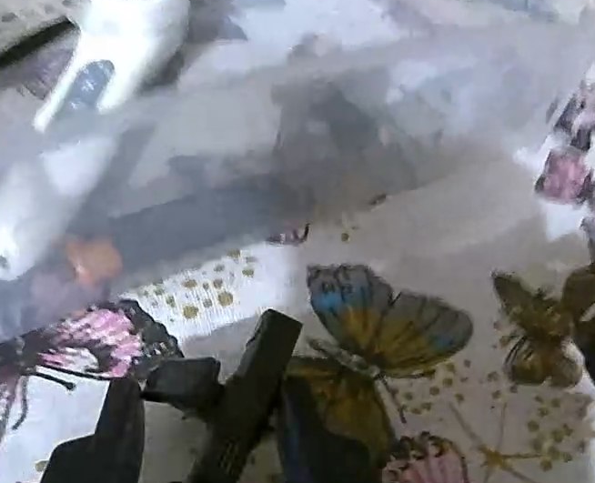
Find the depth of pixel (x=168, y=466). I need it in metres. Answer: Approximately 0.133 m.
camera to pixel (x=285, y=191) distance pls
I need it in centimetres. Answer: It's about 16.2 cm away.
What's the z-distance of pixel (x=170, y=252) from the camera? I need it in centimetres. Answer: Approximately 15.5 cm.
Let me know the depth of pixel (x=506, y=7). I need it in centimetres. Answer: The depth is 22.5 cm.
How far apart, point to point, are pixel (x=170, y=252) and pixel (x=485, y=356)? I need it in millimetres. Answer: That's roughly 105 mm.
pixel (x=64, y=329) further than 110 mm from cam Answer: yes
